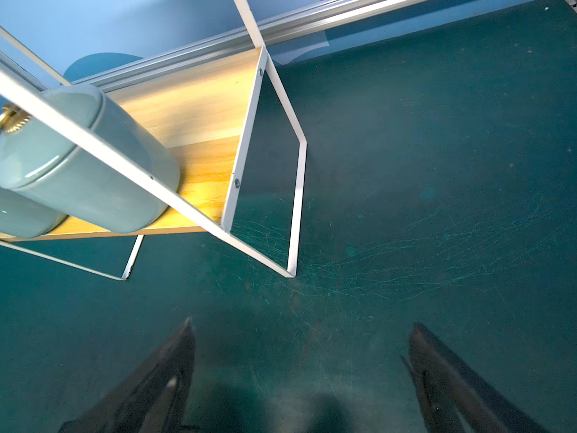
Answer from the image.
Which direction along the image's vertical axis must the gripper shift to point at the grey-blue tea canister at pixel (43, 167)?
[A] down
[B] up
B
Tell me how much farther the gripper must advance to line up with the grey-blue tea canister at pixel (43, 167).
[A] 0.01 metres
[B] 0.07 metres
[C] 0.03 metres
B
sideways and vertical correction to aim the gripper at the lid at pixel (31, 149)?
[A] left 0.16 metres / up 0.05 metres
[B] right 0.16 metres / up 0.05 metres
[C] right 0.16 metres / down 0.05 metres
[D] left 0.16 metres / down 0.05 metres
A
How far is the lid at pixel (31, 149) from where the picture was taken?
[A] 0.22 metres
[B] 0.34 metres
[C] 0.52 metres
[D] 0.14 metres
D
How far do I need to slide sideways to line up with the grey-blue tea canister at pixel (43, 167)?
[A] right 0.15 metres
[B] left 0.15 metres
B
